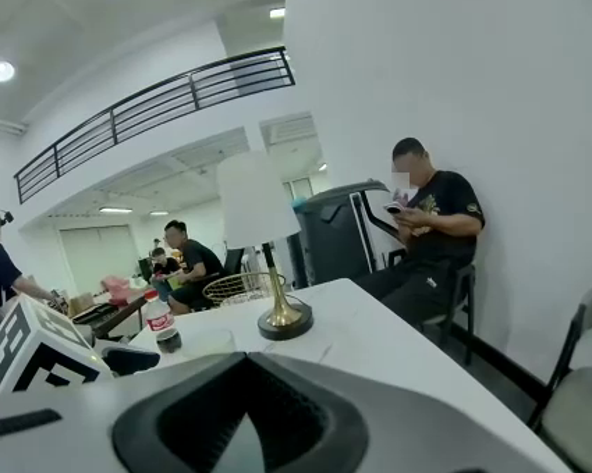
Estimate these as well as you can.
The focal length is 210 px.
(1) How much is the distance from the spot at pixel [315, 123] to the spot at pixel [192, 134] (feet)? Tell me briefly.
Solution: Around 5.8 ft.
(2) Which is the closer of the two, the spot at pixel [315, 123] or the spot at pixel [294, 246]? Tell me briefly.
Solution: That would be the spot at pixel [294, 246].
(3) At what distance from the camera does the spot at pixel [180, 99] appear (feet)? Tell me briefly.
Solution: The spot at pixel [180, 99] sits about 9.0 ft away.
